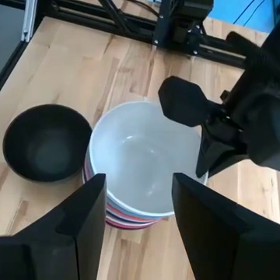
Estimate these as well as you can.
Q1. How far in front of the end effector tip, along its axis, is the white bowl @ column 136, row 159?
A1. roughly 23.9 centimeters

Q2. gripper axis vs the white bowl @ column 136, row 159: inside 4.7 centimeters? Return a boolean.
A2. false

